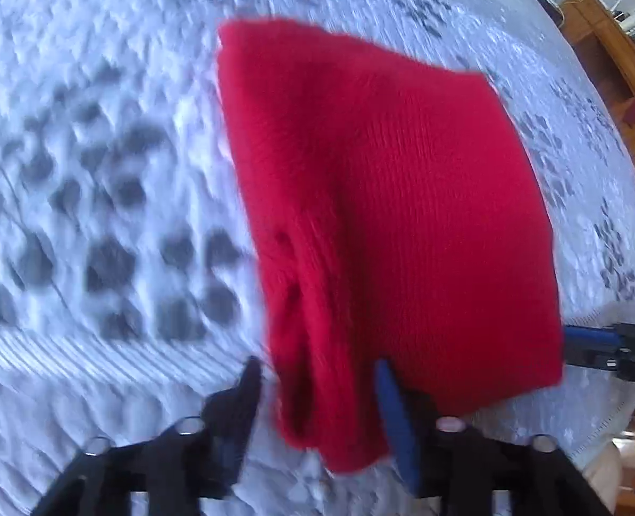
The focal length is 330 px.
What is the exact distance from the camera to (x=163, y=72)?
0.171m

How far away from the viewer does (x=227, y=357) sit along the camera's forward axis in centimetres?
14.0

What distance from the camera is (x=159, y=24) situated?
0.595 ft

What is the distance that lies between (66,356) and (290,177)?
5.11 inches

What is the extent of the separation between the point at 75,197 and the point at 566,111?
2.121 feet

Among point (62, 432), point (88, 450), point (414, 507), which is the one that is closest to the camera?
point (88, 450)

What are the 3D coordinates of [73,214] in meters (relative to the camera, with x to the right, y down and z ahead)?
(-0.118, -0.024, 0.126)

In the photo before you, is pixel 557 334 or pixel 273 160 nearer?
pixel 273 160

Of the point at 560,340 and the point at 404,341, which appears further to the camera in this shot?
the point at 560,340

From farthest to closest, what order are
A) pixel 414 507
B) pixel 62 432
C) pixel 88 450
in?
1. pixel 414 507
2. pixel 62 432
3. pixel 88 450

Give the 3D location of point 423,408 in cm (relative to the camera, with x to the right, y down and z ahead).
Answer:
(3.1, 4.4, 8.5)

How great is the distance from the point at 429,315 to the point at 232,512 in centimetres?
13.7

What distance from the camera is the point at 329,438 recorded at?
12.4cm

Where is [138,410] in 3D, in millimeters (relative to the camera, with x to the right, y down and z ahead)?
(-78, 65, 116)

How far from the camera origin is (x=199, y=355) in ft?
0.445

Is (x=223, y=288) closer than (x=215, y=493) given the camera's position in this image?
No

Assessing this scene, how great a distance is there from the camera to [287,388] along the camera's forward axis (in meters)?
0.129

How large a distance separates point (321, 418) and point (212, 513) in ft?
0.241

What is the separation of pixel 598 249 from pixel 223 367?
0.449 m

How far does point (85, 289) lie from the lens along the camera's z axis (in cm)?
12.0

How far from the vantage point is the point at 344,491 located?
14.1 cm

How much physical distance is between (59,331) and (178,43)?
0.653ft

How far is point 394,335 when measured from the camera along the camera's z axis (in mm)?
145
